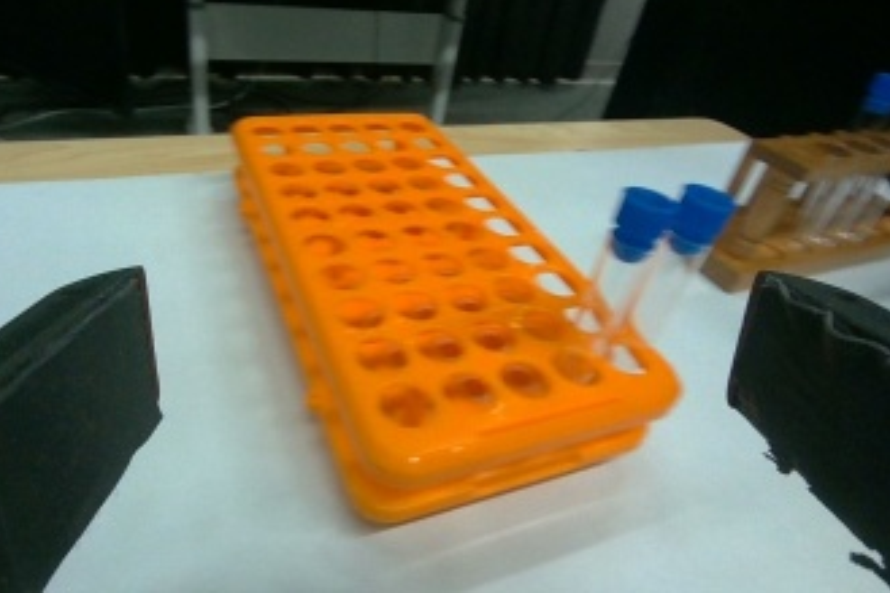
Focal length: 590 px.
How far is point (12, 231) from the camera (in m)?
0.304
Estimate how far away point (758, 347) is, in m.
0.084
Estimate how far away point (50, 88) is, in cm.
171.5
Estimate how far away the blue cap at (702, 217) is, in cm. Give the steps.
Physical span ~ 2.0 cm
Opposite edges: (689, 252), (713, 191)
Span in pixels = sqrt((713 - 689)**2 + (252 - 191)**2) = 66 px
Distance = focal length * physical span / span in pixels = 590 * 2.0 / 66 = 17.9 cm
